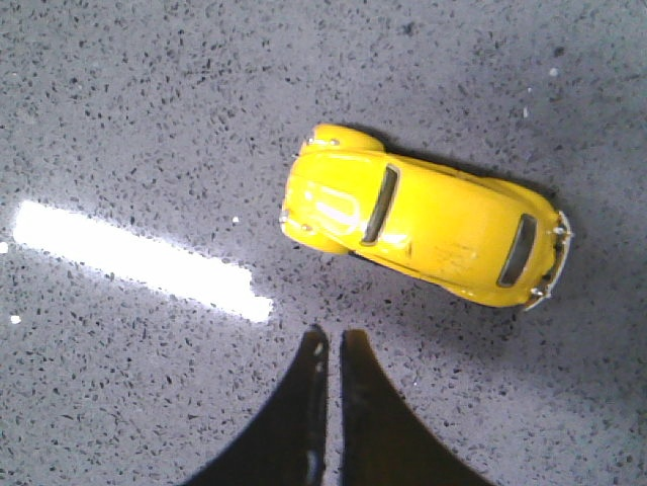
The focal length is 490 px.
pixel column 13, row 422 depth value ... 22.2 centimetres.
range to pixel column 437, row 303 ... 20.8 centimetres.
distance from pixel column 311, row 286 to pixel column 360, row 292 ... 2.1 centimetres.
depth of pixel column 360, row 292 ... 20.9 centimetres.
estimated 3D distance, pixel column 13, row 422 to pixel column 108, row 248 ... 9.0 centimetres.
